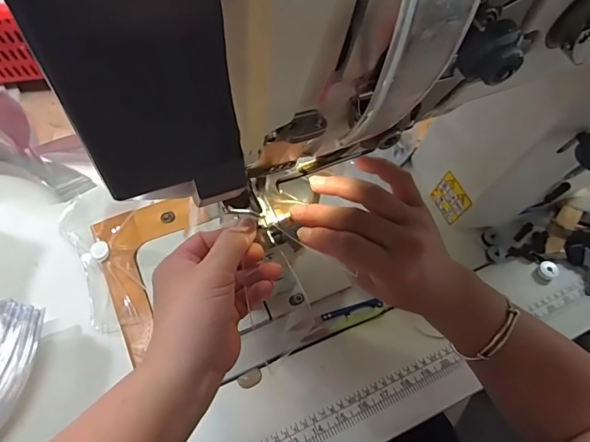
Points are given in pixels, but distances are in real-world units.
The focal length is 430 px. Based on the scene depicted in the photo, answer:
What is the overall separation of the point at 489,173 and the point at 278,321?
277 millimetres

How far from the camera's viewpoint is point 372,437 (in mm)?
411

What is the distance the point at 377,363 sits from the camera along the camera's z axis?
447mm

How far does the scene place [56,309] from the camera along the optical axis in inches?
18.04

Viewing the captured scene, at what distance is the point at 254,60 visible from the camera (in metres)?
0.139

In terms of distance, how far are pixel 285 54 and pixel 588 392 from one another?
357mm

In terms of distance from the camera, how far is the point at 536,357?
0.342 m

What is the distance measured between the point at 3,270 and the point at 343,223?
16.39 inches

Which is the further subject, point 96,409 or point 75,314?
point 75,314

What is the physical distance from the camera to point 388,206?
29.6cm

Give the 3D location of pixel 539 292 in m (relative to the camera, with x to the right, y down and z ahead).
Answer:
(0.289, 0.084, 0.502)

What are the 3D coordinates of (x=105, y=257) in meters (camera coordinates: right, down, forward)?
(-0.210, 0.040, 0.471)

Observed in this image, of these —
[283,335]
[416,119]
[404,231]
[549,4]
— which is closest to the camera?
[549,4]

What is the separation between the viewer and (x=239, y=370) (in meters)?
0.437

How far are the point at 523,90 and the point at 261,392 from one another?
372 millimetres

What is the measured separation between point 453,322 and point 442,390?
0.460 ft

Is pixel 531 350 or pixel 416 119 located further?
pixel 531 350

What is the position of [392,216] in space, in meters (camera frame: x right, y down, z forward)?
(0.068, -0.003, 0.295)

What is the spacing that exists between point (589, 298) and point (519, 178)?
181mm

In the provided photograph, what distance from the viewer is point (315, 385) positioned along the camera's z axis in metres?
0.430

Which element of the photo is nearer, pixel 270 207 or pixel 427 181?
pixel 270 207

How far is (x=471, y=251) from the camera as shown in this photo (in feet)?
1.725

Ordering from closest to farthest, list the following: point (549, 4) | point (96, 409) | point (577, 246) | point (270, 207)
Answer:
point (549, 4), point (96, 409), point (270, 207), point (577, 246)
